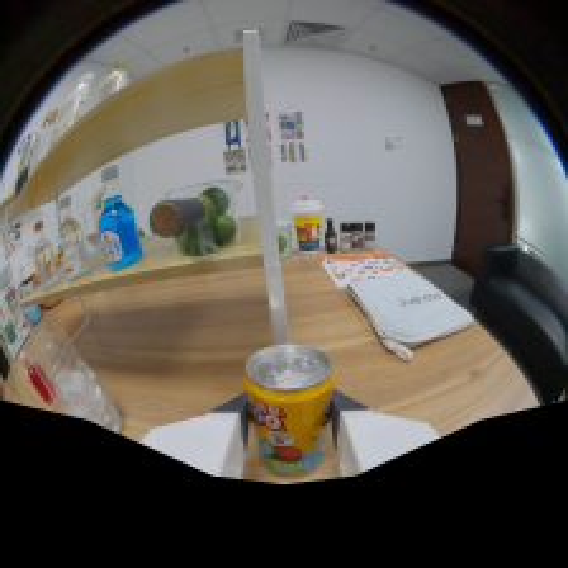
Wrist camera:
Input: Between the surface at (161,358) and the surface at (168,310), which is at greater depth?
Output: the surface at (168,310)
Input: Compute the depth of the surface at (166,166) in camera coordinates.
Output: 5.2 ft
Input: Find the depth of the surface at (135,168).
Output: 5.0 ft
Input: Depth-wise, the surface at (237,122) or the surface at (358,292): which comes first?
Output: the surface at (358,292)
